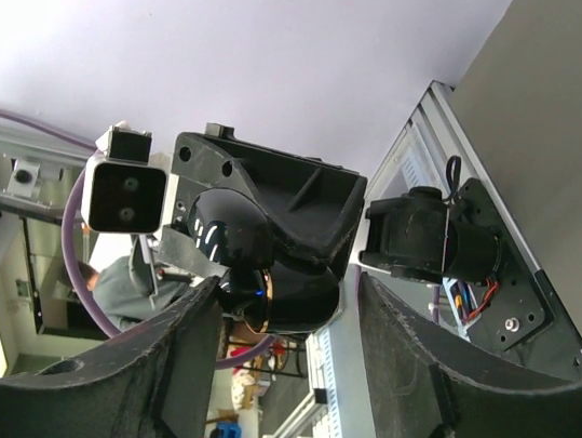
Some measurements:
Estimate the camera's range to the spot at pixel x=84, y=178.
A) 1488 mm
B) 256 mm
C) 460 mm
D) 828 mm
B
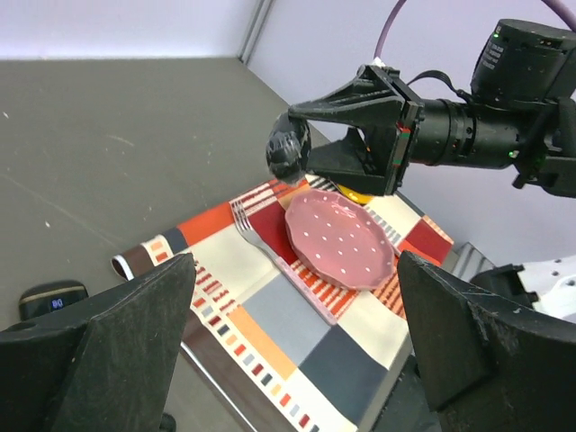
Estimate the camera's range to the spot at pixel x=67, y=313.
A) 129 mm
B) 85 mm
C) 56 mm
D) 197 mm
B
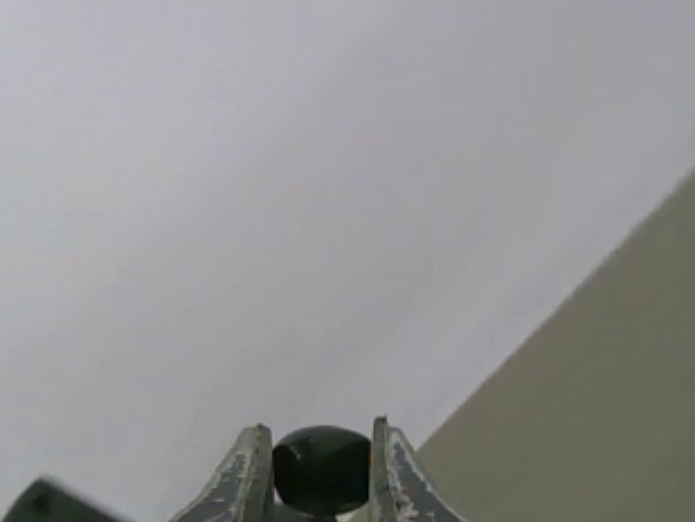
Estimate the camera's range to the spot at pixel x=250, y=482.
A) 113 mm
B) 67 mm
A
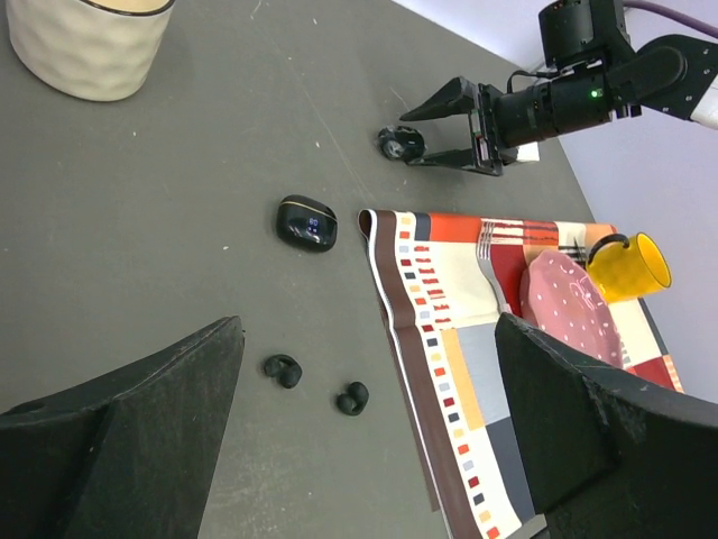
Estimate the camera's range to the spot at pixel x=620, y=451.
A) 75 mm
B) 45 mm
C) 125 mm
A
